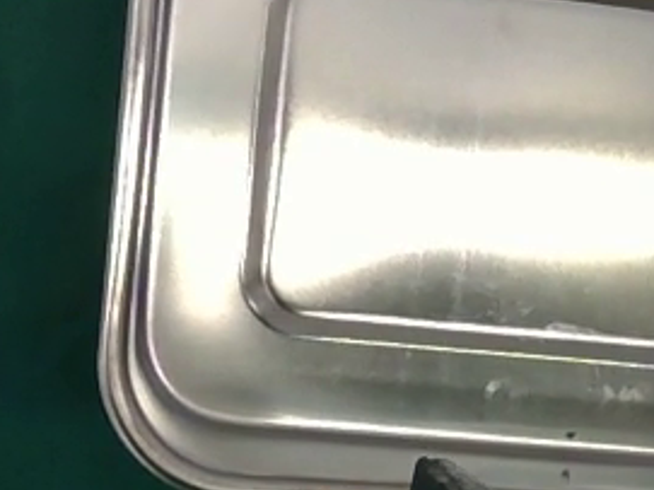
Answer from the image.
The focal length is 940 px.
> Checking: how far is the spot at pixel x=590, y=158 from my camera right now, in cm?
~26.2 cm.
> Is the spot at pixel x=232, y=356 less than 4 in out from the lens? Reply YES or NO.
NO.
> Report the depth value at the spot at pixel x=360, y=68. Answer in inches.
~9.9 in.
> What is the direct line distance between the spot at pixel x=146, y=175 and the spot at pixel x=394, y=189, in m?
~0.066 m.
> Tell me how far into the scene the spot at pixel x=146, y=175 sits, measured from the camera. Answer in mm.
~228 mm.
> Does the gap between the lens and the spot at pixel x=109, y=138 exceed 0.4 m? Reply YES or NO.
NO.
